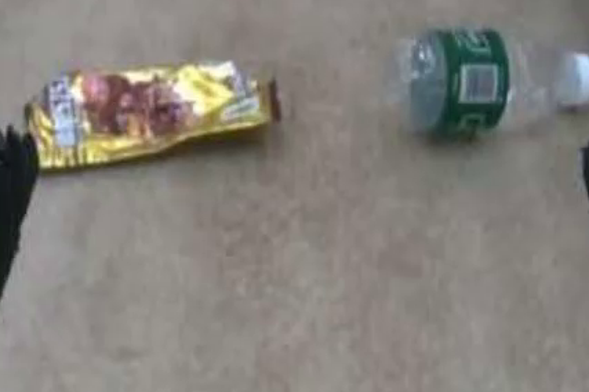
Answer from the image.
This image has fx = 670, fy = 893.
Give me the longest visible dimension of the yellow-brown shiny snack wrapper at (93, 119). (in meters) around 0.195 m
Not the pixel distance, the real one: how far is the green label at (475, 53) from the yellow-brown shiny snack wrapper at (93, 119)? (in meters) around 0.293 m
